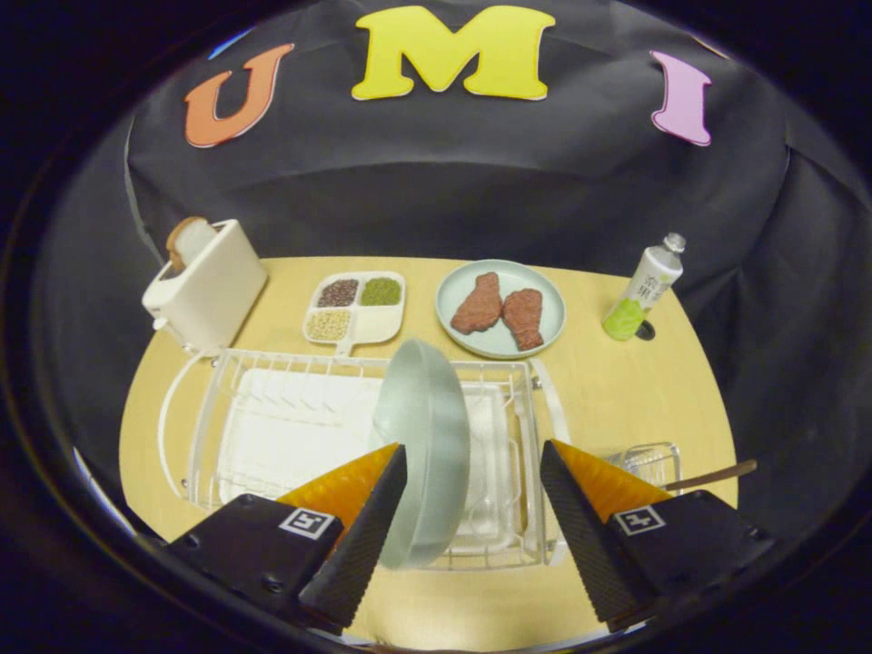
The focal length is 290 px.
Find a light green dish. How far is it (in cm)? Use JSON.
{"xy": [490, 343], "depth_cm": 42.4}
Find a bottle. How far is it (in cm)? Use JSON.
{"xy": [660, 266], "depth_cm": 32.0}
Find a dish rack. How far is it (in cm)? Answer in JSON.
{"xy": [289, 402], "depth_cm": 31.7}
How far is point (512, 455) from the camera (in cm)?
31.5
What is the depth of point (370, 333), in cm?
41.3
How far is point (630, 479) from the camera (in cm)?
9.3
